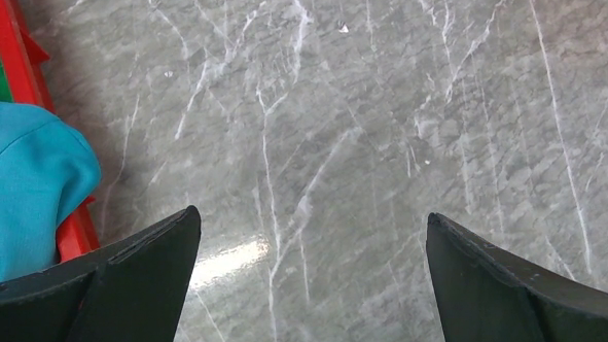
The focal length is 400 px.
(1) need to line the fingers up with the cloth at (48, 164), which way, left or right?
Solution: Left.
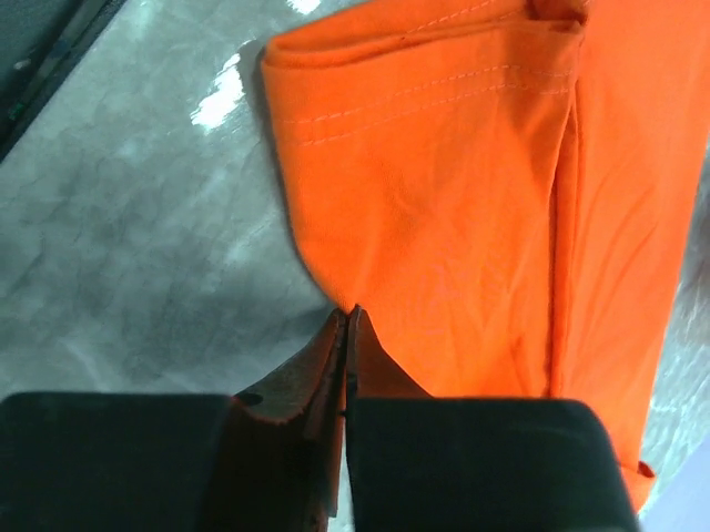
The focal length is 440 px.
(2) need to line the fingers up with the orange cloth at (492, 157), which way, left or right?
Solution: Right.
